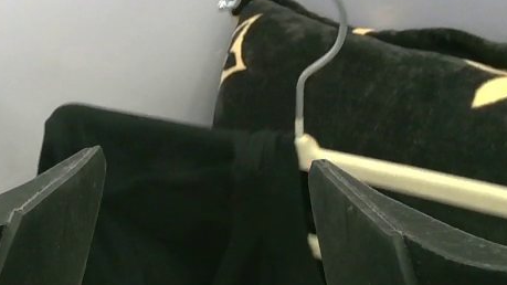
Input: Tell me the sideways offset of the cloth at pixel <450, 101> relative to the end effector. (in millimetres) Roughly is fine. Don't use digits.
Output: Two hundred forty-six millimetres to the right
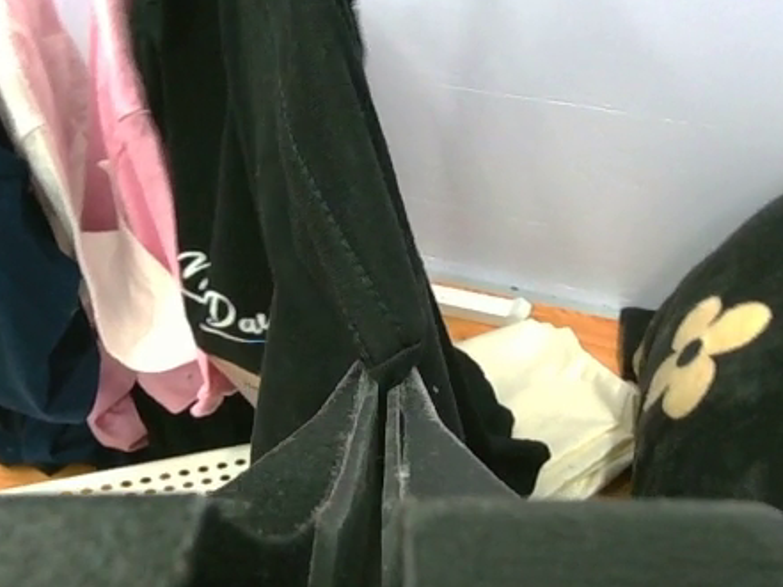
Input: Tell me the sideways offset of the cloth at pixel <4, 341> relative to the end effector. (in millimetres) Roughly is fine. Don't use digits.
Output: Two hundred forty-six millimetres to the left
